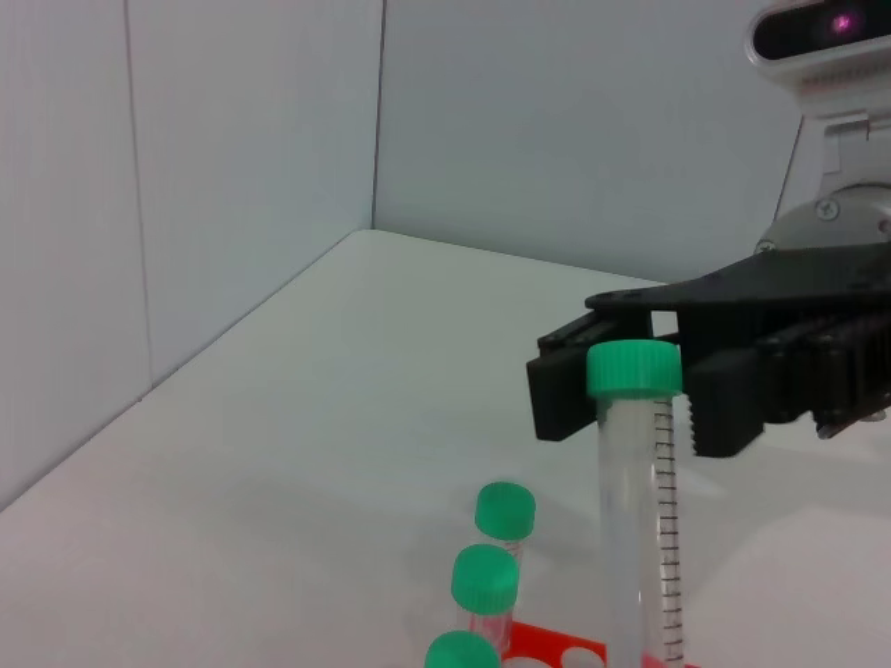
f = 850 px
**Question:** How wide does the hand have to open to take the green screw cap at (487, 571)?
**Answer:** Approx. 2.0cm

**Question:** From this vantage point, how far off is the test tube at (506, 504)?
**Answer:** Approx. 29.6cm

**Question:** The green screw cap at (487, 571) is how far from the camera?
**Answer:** Approx. 26.4cm

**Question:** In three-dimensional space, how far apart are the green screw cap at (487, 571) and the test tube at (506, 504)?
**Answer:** Approx. 3.6cm

